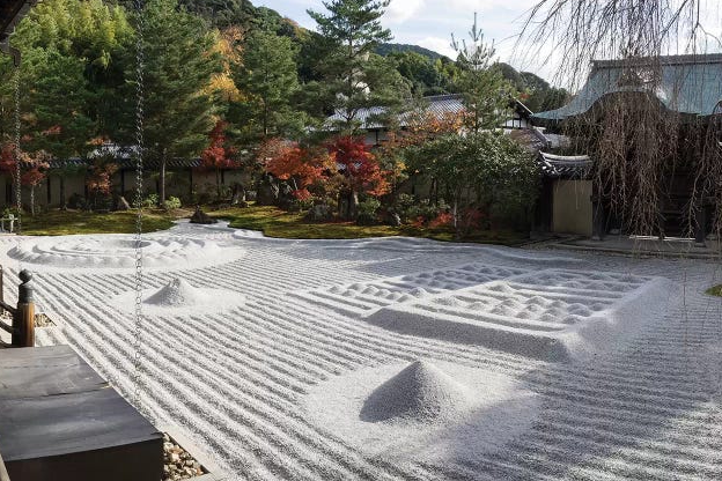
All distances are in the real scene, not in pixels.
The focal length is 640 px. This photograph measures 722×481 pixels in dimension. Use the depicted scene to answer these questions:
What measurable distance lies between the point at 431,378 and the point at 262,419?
1.63 meters

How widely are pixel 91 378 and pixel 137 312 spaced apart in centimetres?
616

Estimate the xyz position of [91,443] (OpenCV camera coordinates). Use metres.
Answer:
(-1.32, 1.00, 3.24)

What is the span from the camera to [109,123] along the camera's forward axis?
26.0 metres

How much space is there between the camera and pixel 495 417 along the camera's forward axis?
5863 mm

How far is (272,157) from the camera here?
28.2 m

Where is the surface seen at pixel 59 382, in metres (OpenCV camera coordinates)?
(-1.95, 0.92, 4.27)

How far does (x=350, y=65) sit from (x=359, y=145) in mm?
3143

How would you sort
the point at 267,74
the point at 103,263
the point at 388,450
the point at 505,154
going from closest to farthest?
the point at 388,450
the point at 103,263
the point at 505,154
the point at 267,74

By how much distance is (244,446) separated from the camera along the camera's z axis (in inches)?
212

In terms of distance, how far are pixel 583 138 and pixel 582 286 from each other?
839 centimetres

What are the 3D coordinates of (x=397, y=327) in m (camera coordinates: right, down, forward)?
(0.53, 1.27, 9.37)

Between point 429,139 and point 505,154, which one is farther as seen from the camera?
point 429,139

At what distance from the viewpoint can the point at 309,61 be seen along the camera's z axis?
25.5 metres

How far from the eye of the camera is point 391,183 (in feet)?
80.3

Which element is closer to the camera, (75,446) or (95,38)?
(75,446)

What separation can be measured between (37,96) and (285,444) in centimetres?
2250

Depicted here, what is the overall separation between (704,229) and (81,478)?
1855cm

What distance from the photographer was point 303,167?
80.4ft

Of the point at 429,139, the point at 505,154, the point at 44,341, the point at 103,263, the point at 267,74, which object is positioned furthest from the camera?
the point at 267,74

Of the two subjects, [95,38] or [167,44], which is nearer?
[167,44]

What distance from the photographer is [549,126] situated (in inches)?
589

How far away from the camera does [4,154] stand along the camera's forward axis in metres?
24.5
